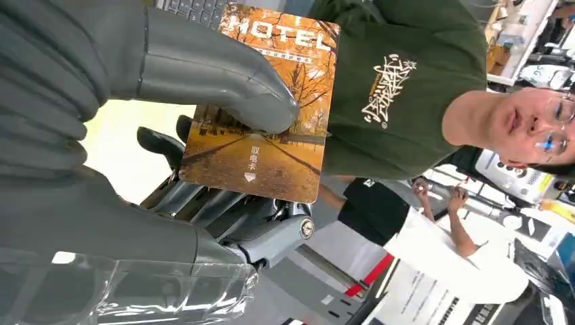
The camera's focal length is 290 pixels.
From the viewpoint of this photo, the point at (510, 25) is 243 cm away.
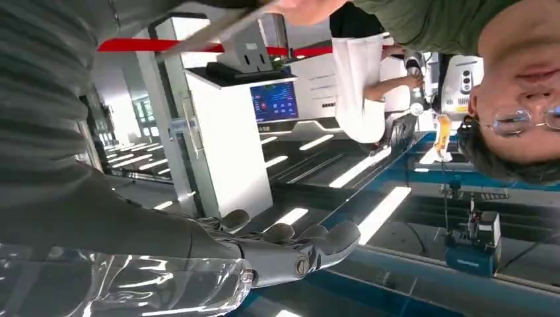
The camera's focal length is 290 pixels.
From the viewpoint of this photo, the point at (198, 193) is 404 cm away.
